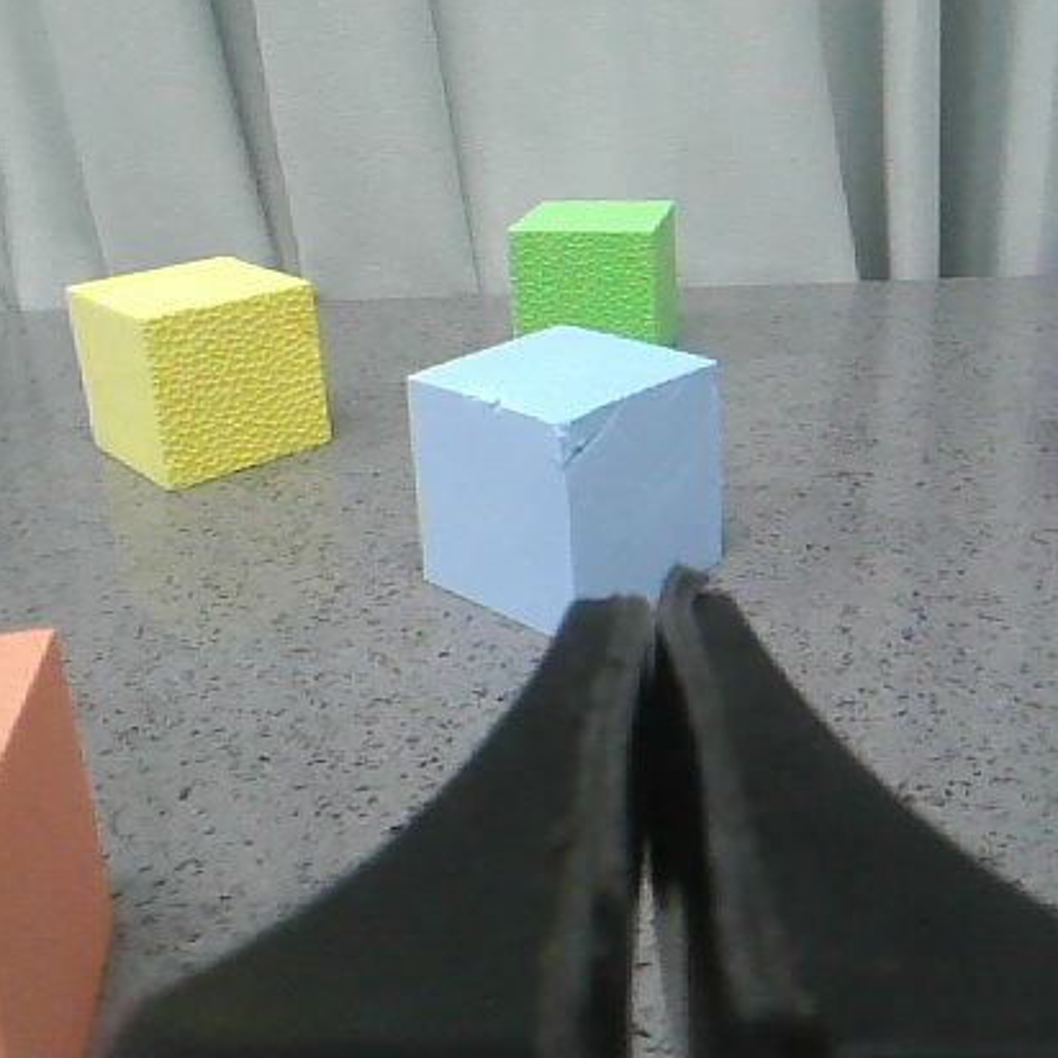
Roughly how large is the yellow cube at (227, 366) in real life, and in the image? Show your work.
True span ≈ 8.4 cm
Endpoints: (85, 393), (319, 349)
Span in the image = √((319 − 85)² + (393 − 349)²) = 238 px
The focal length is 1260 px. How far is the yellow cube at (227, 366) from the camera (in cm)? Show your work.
Distance from the camera = focal length × true span / span in the image = 1260 × 8.4 / 238 = 44.5 cm
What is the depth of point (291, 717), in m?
0.292
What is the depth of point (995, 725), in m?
0.279
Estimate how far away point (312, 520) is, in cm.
39.2
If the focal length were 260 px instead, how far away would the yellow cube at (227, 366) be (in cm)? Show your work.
Distance from the camera = focal length × true span / span in the image = 260 × 8.4 / 238 = 9.2 cm
